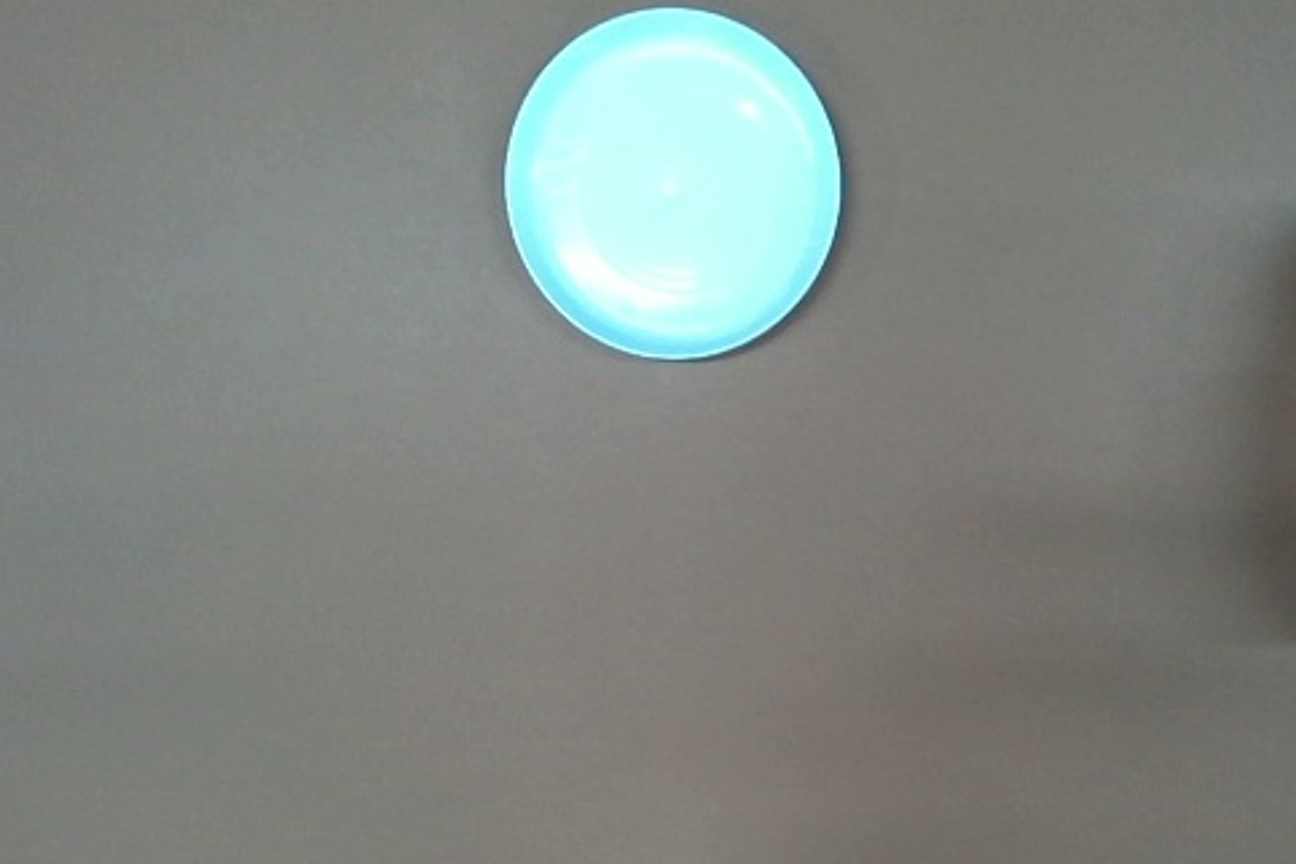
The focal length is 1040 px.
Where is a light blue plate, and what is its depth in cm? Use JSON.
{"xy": [669, 156], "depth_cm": 57.8}
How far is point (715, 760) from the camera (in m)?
0.65
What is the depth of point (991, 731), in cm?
64.5
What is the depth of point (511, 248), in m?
0.59
